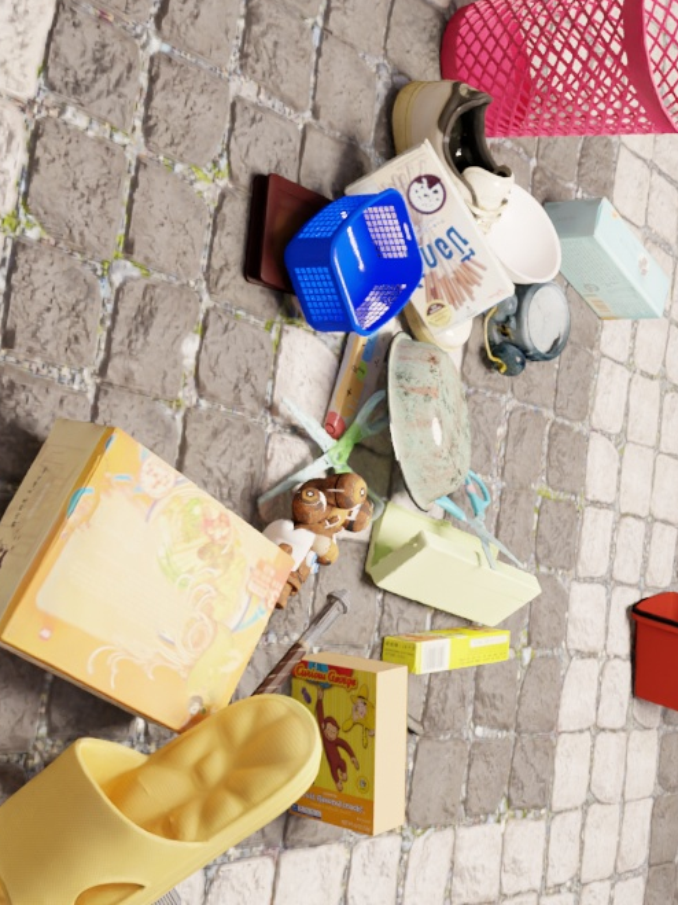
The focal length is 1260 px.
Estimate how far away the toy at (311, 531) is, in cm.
98.4
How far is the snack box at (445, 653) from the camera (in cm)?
116.0
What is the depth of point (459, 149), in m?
1.068
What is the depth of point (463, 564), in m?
1.112
